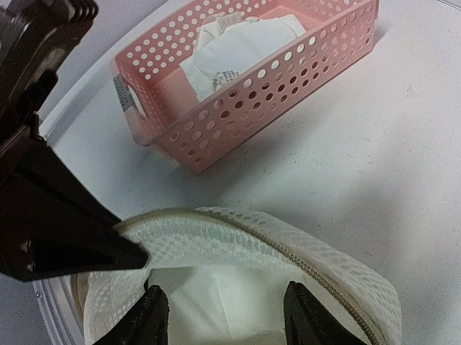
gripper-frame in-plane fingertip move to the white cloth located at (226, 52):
Right: 1 mm / up: 98 mm
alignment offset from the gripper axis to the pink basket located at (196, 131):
Left: 25 mm / up: 29 mm
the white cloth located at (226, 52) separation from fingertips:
255 mm
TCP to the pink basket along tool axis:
137 mm
